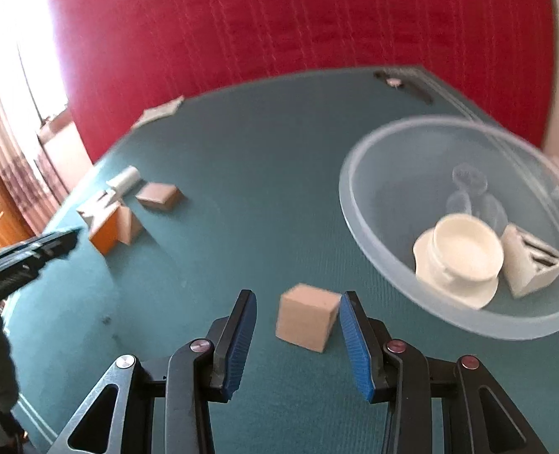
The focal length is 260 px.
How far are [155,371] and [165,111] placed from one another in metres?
0.66

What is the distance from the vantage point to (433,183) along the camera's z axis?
0.640 feet

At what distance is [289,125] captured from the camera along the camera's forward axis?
0.33 metres

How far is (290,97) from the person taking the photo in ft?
1.37

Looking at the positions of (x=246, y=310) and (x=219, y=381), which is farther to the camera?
(x=246, y=310)

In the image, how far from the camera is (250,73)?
0.57 metres

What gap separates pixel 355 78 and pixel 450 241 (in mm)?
444

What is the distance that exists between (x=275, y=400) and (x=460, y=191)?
212 mm

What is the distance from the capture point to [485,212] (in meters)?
0.16

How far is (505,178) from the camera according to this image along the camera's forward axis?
0.578 feet

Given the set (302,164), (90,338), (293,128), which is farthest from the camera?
(293,128)

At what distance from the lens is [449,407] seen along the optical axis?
5.0cm

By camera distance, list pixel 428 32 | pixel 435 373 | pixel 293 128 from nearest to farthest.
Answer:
pixel 435 373
pixel 293 128
pixel 428 32

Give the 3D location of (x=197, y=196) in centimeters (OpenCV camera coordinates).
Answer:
(-8.8, -3.2, 26.3)

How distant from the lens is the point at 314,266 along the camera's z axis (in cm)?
17.0

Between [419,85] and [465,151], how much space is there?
269 millimetres

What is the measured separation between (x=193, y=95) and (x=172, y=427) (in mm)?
756

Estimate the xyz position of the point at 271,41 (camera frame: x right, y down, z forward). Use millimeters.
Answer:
(-28, -455, 511)

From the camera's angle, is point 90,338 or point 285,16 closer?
point 90,338

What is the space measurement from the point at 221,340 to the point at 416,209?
0.562 feet

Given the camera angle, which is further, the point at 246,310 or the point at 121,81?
the point at 121,81

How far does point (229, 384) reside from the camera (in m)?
0.07

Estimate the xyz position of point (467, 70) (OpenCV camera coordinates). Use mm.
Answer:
(473, -408, 434)
